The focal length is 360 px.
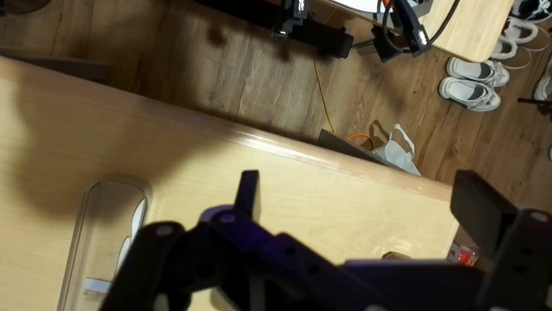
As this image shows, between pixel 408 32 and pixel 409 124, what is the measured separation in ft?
3.27

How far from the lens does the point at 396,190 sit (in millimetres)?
576

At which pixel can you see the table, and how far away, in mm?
(338, 202), 569 mm

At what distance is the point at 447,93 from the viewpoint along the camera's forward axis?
133.1 centimetres

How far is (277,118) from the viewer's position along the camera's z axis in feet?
4.33

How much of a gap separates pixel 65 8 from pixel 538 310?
141.1 centimetres

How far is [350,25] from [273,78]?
336mm

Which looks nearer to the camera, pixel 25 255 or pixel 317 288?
pixel 317 288

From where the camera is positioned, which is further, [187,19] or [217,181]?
[187,19]

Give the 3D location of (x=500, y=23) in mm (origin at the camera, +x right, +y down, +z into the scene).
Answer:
(319, -189, 492)

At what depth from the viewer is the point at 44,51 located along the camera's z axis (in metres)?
1.19

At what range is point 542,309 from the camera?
70mm

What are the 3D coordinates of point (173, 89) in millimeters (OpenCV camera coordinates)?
(-356, -230, 1261)

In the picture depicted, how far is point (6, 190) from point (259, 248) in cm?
55.3

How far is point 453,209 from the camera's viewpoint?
159 mm

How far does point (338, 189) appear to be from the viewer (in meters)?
0.56

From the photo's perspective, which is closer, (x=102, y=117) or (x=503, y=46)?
(x=102, y=117)

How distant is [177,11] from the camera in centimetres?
120.6
